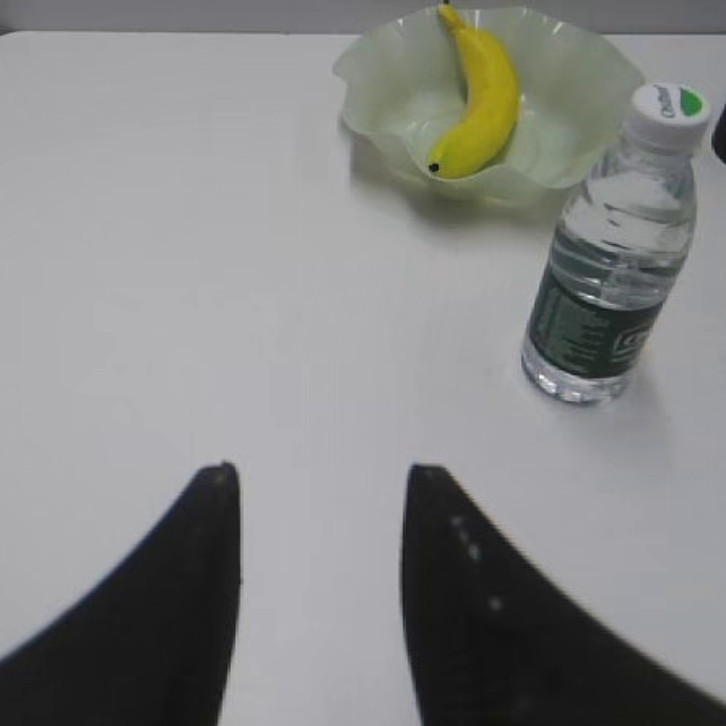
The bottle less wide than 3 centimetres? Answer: no
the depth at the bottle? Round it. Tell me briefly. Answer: I'd estimate 35 centimetres.
